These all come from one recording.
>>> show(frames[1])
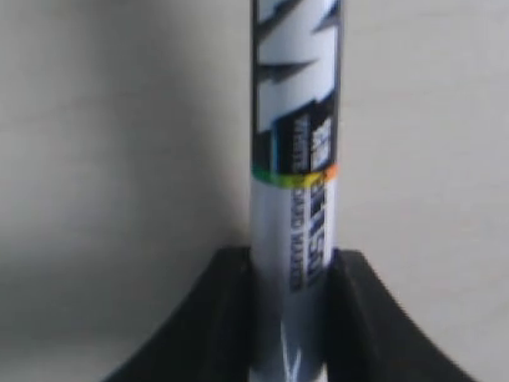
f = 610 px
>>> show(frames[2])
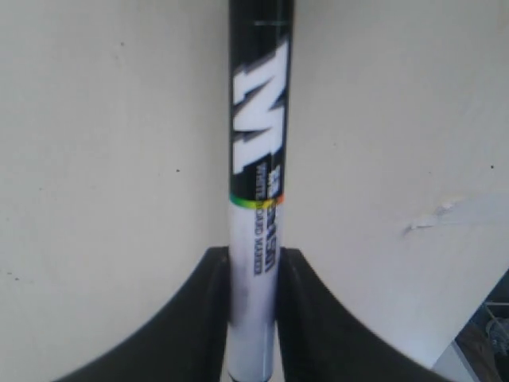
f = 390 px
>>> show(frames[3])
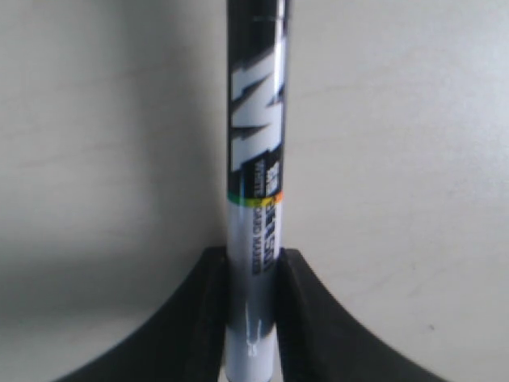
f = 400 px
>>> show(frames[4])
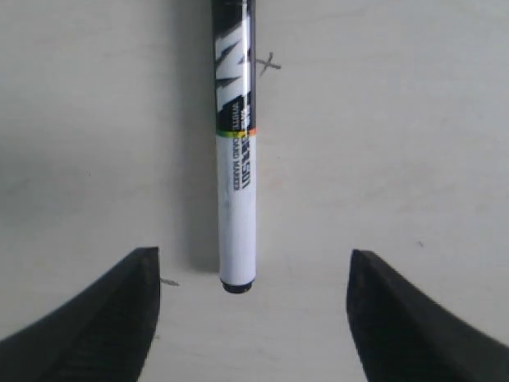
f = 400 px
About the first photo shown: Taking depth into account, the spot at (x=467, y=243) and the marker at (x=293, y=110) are 67 millimeters apart.
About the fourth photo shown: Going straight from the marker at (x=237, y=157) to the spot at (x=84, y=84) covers 62 millimeters.
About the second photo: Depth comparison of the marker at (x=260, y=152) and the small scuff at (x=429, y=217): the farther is the small scuff.
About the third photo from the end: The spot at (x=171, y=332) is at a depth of 73 millimeters.
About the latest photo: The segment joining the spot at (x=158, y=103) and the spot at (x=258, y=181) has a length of 50 millimeters.
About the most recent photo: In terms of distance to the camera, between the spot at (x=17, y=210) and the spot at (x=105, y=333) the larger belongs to the spot at (x=17, y=210).
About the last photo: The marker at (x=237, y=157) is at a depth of 146 millimeters.
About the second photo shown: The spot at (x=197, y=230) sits 180 millimeters from the camera.
